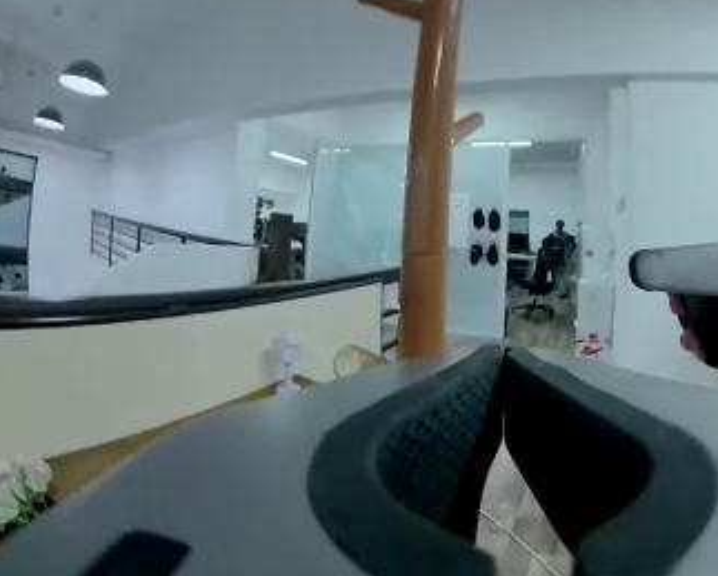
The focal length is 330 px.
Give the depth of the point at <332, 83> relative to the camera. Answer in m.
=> 2.27 metres
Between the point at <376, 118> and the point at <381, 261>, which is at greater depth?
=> the point at <381, 261>
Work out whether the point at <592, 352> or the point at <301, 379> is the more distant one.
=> the point at <592, 352>
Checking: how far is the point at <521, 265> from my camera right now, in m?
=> 4.64 metres
